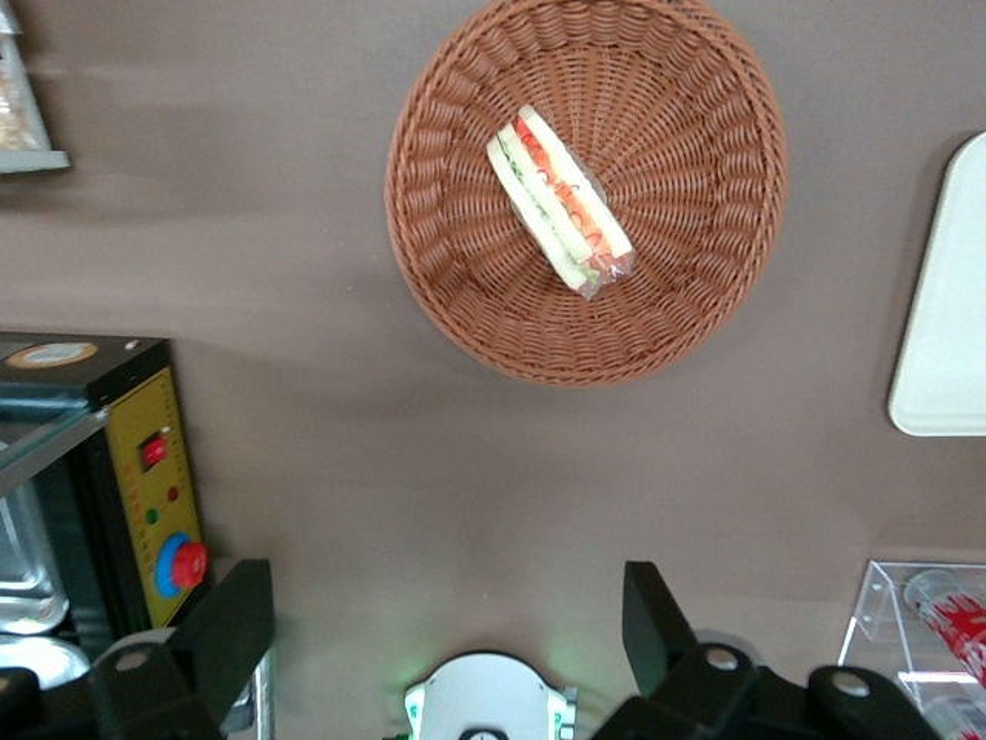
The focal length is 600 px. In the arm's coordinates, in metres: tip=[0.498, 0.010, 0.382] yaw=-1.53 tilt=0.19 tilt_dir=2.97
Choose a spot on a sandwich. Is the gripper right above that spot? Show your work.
Sandwich: pixel (556, 202)
Going straight down, the gripper lands at: (497, 291)
Gap right in the image ≈ 0.044 m
Gap up in the image ≈ 0.078 m
Image right, in the arm's axes = (cos(yaw), sin(yaw)) = (cos(-1.53), sin(-1.53)) = (0.041, -0.999)
Image up, in the arm's axes = (-sin(yaw), cos(yaw)) = (0.999, 0.041)
Move = gap right * image right + gap up * image up = 0.044 * (0.041, -0.999) + 0.078 * (0.999, 0.041) = (0.080, -0.041) m
New position = tip + move = (0.498, 0.010) + (0.080, -0.041) = (0.578, -0.031) m
Distance to move = sqrt(0.080^2 + (-0.041)^2) = 0.090 m
Lined up (within 0.02 m)? 0.090 >= 0.02, so no
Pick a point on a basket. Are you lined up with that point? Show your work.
Basket: pixel (461, 293)
Going straight down, the gripper lands at: (497, 291)
Gap right in the image ≈ -0.029 m
Gap up in the image ≈ 0.001 m
Image right, in the arm's axes = (cos(yaw), sin(yaw)) = (cos(-1.53), sin(-1.53)) = (0.041, -0.999)
Image up, in the arm's axes = (-sin(yaw), cos(yaw)) = (0.999, 0.041)
Move = gap right * image right + gap up * image up = -0.029 * (0.041, -0.999) + 0.001 * (0.999, 0.041) = (0.000, 0.029) m
New position = tip + move = (0.498, 0.010) + (0.000, 0.029) = (0.498, 0.039) m
Distance to move = sqrt(0.000^2 + 0.029^2) = 0.029 m
Lined up (within 0.02 m)? 0.029 >= 0.02, so no
